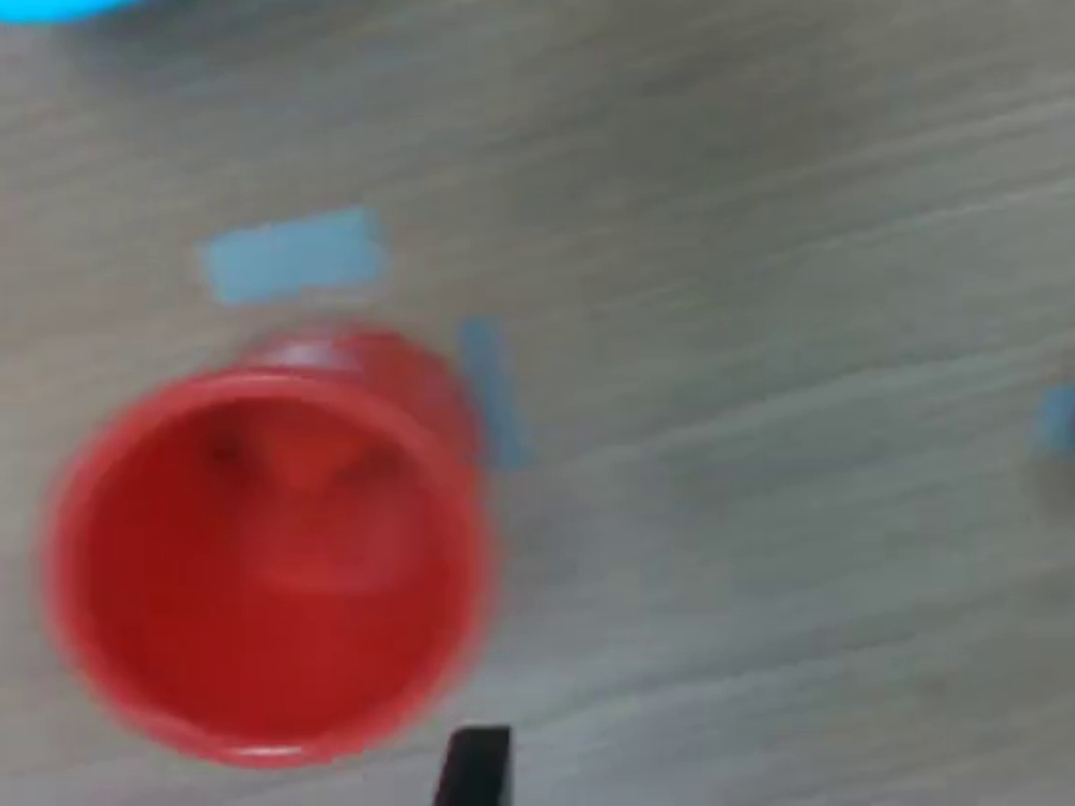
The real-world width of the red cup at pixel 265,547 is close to 4 inches.
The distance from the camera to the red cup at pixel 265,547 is 13 inches.
